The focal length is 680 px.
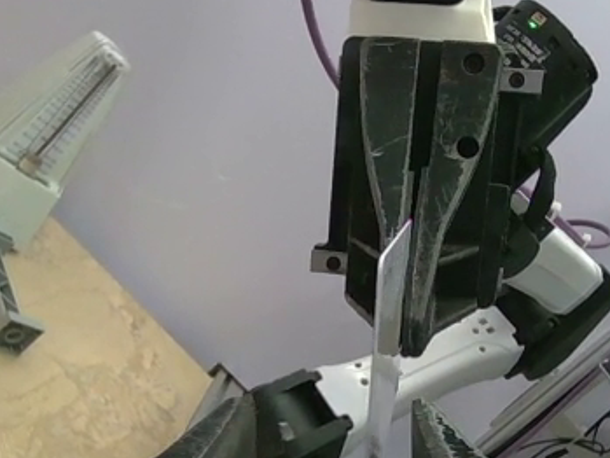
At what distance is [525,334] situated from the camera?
1.846 feet

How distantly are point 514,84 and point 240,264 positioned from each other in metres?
0.583

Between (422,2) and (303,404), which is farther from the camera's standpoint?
(303,404)

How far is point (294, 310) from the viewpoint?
2.698ft

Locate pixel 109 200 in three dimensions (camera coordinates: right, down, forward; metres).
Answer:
(-0.222, -0.031, 0.811)

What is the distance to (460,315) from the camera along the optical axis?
261 mm

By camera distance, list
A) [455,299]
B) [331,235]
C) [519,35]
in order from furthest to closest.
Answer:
[519,35] → [331,235] → [455,299]

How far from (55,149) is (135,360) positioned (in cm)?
21.6

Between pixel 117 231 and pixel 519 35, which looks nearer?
pixel 519 35

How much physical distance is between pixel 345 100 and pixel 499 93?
0.059 meters

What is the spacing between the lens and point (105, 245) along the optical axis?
0.818 meters

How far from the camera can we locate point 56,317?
639mm

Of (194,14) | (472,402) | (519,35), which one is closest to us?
(519,35)

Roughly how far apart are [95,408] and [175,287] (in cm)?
26.2

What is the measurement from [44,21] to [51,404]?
1.469ft

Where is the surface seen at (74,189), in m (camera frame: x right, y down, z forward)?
(-0.261, -0.043, 0.811)

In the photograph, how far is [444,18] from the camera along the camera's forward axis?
10.81 inches

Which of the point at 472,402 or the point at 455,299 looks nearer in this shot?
the point at 455,299

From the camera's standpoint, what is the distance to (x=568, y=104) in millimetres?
336

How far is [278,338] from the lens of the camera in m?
0.828

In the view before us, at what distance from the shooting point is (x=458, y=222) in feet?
0.851

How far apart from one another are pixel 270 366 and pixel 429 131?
0.629 m

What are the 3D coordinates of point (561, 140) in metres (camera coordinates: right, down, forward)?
(0.293, -0.101, 0.767)
